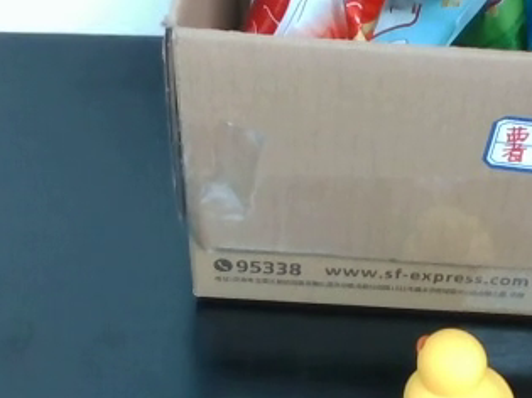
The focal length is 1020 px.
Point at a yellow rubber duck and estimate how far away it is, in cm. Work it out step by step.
Location: (453, 385)
Endpoints: (408, 382), (509, 387)
Span in pixels = sqrt((509 - 408)^2 + (387 - 382)^2) = 101 px
Actual span: about 4.5 cm
Distance = focal length * actual span / span in pixels = 1020 * 4.5 / 101 = 45.4 cm
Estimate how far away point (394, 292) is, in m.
0.492
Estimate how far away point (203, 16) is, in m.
0.435
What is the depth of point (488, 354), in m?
0.493
